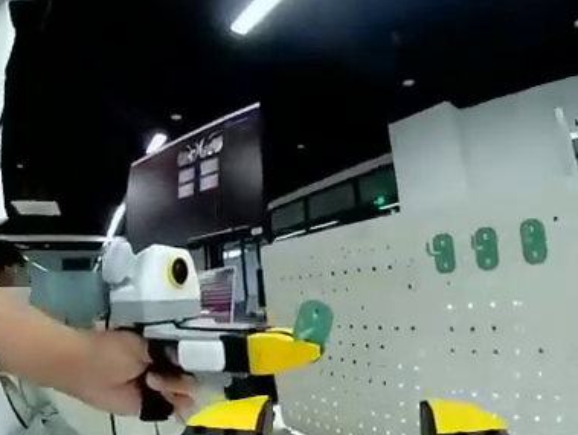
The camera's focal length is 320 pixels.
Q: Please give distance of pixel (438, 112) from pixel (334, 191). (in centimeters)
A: 208.0 centimeters
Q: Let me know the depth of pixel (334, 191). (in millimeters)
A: 4561 millimeters
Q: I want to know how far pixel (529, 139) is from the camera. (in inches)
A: 85.1 inches
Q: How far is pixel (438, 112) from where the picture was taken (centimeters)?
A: 273.3 centimeters
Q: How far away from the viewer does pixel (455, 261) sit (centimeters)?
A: 31.3 centimeters
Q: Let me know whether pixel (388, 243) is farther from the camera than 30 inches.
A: Nope
